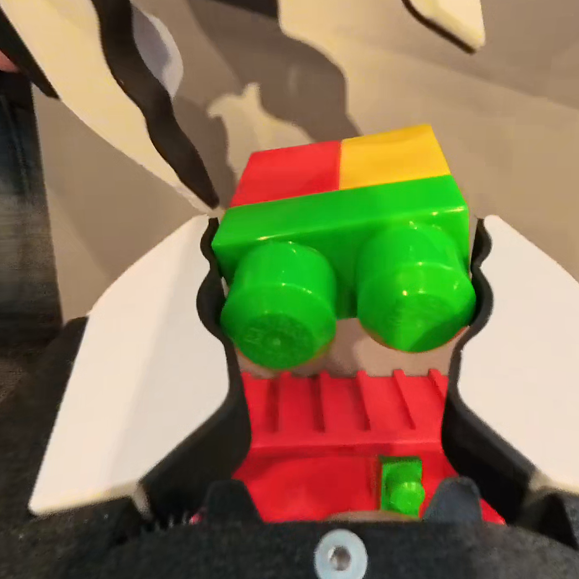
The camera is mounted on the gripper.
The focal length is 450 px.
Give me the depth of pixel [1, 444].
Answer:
0.075 m
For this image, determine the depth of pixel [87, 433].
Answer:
0.075 m
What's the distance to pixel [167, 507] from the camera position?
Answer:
0.073 m
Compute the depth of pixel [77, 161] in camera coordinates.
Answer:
0.326 m
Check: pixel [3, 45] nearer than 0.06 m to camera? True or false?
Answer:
False
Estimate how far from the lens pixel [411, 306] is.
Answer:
0.093 m
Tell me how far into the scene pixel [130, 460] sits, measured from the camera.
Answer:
0.071 m
